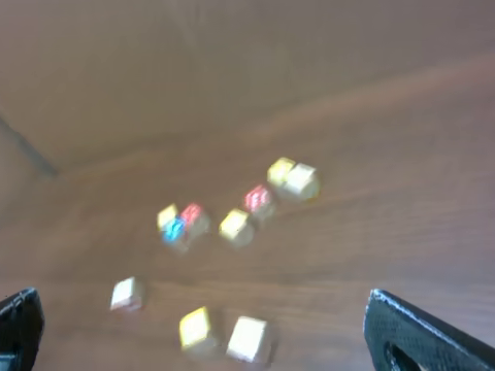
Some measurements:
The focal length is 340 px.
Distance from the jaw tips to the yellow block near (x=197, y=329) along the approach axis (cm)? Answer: roughly 18.2 centimeters
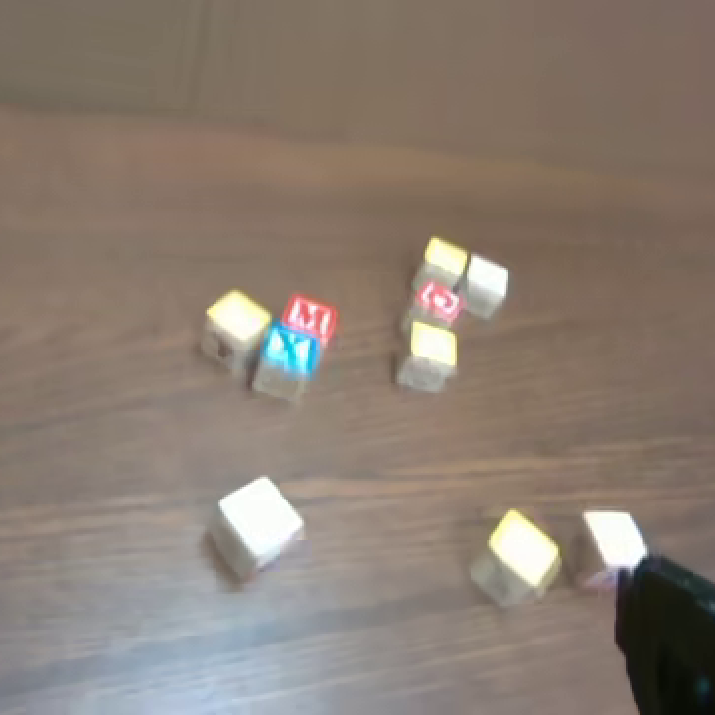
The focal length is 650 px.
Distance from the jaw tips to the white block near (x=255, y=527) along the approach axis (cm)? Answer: roughly 16.2 centimeters
